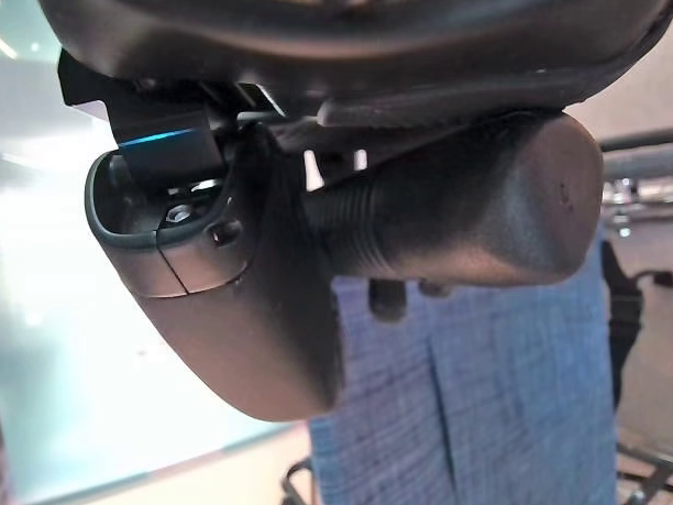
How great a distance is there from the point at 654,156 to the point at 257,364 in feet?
1.310

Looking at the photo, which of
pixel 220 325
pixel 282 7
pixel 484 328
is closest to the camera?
pixel 282 7

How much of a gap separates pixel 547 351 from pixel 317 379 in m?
0.352

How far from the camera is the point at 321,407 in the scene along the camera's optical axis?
8.6 cm

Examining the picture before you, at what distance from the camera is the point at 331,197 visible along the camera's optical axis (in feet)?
0.251

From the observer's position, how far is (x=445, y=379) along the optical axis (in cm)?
27.2

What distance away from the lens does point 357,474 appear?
219 mm

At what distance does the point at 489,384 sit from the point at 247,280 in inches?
12.06

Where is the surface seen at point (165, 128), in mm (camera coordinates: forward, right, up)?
(57, -28, 21)

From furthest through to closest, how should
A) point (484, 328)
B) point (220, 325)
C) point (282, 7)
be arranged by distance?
point (484, 328), point (220, 325), point (282, 7)

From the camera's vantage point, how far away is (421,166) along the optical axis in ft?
0.210

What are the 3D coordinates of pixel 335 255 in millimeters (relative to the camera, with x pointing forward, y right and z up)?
(77, 0, -1)

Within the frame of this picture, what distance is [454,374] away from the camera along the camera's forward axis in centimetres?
27.7

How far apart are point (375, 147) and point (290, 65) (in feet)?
0.121

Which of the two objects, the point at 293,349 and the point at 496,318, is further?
the point at 496,318

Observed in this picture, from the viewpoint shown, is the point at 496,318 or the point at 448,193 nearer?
the point at 448,193

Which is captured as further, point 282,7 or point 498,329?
point 498,329

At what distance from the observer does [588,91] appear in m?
0.054

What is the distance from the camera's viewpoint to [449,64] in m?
0.046

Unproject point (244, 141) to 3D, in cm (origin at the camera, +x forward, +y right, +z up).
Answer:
(6.3, -1.7, 2.1)

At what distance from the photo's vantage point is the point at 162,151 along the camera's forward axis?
5.8cm

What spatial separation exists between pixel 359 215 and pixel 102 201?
4.7cm

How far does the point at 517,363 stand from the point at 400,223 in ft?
1.052
